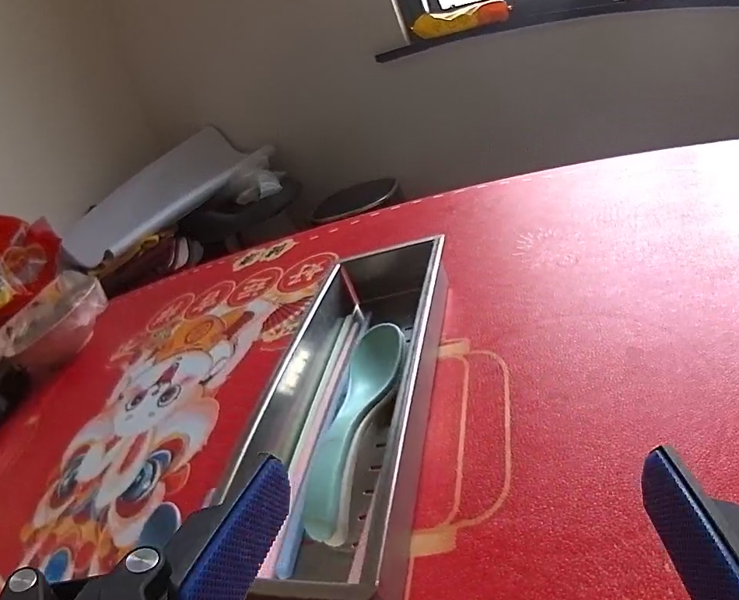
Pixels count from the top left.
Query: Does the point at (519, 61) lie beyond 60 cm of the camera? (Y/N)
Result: Y
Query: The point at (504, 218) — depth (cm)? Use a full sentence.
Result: Along the camera's viewing axis, the point at (504, 218) is 45.9 cm out.
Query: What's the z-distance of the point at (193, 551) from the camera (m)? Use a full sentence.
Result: From the lens, the point at (193, 551) is about 0.078 m away.
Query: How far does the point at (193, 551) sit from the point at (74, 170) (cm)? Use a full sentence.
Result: The straight-line distance between the point at (74, 170) and the point at (193, 551) is 134.8 cm.
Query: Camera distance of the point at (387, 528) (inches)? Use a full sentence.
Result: The point at (387, 528) lies at roughly 6.8 in from the camera.
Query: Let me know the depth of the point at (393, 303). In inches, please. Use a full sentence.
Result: The camera is separated from the point at (393, 303) by 15.4 in.
